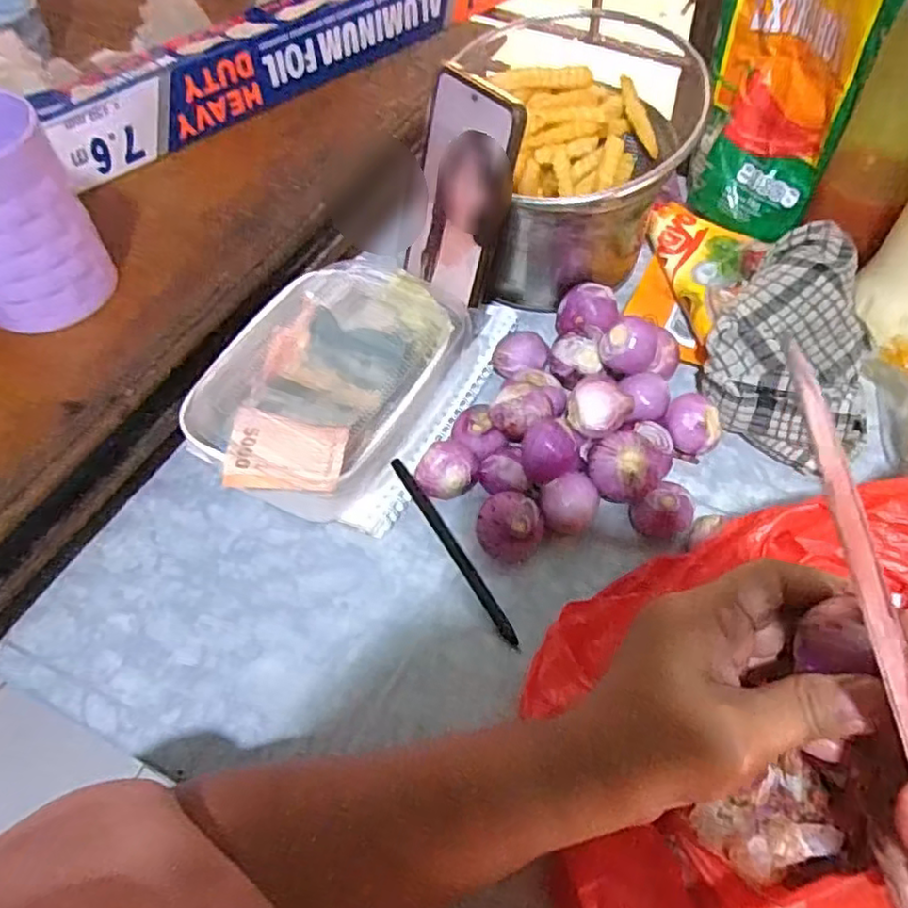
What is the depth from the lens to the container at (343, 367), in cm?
42.8
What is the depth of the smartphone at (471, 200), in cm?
43.3
